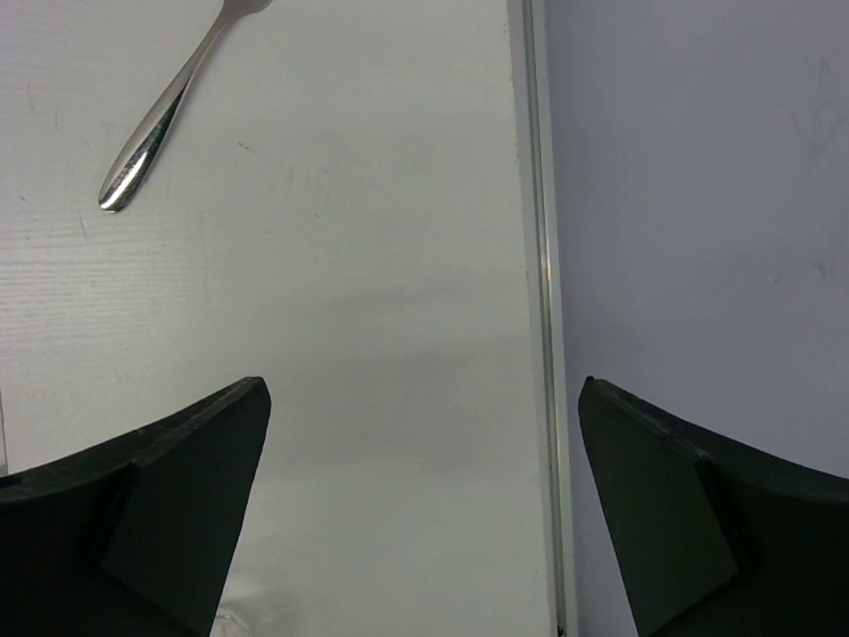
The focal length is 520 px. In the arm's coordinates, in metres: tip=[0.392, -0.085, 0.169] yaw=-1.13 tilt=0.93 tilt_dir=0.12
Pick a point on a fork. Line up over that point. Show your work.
Fork: pixel (137, 158)
Going straight down, the gripper lands at: (313, 355)
Offset right in the picture ≈ -0.092 m
Offset up in the picture ≈ 0.104 m
Picture right, in the arm's axes = (cos(yaw), sin(yaw)) = (cos(-1.13), sin(-1.13)) = (0.427, -0.904)
Picture up, in the arm's axes = (-sin(yaw), cos(yaw)) = (0.904, 0.427)
Move = offset right · picture right + offset up · picture up = -0.092 · (0.427, -0.904) + 0.104 · (0.904, 0.427) = (0.055, 0.128) m
New position = tip + move = (0.392, -0.085) + (0.055, 0.128) = (0.447, 0.043) m
Distance to move = √(0.055² + 0.128²) = 0.139 m
Already lined up (within 0.02 m)? 0.139 ≥ 0.02, so no
